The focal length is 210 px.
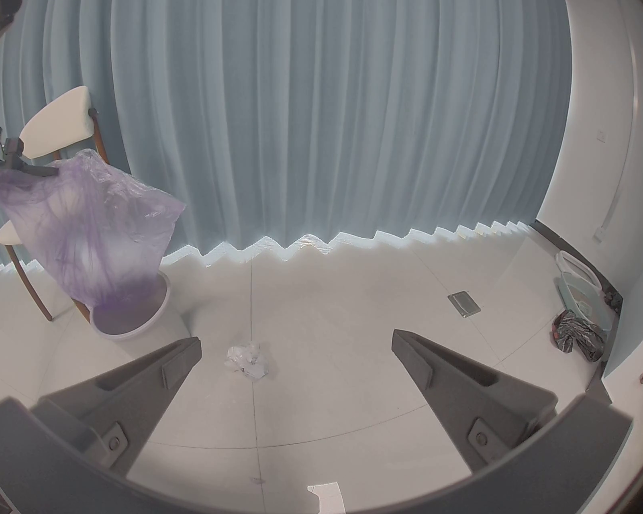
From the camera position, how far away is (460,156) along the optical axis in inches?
31.66

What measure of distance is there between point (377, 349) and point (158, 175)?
3.271 ft

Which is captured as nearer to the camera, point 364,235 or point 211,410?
point 211,410

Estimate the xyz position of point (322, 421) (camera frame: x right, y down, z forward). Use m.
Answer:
(0.012, 0.404, 0.444)

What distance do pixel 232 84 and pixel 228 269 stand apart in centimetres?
69.3

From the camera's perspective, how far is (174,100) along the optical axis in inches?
17.54

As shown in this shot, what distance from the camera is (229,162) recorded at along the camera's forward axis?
0.63 meters

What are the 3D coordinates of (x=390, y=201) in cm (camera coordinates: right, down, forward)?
(31.4, -24.6, 90.7)

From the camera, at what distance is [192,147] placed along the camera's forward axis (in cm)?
59.0

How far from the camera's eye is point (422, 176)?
0.84m

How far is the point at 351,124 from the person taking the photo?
0.65 m

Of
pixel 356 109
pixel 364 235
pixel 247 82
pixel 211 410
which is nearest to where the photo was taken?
pixel 211 410

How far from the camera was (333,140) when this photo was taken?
67.3 cm

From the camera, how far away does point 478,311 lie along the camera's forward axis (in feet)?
2.21

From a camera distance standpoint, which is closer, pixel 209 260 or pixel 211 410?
pixel 211 410

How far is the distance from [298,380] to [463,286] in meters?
0.72

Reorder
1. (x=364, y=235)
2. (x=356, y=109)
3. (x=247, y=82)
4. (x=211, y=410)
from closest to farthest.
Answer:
(x=211, y=410)
(x=247, y=82)
(x=356, y=109)
(x=364, y=235)

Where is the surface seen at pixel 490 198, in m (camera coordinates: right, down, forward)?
(0.975, -0.307, 0.991)

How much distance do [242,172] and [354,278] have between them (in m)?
0.59

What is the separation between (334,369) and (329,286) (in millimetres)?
318

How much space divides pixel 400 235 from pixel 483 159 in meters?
0.58

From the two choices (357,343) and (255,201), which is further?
(255,201)

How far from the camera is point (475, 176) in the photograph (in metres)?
0.88
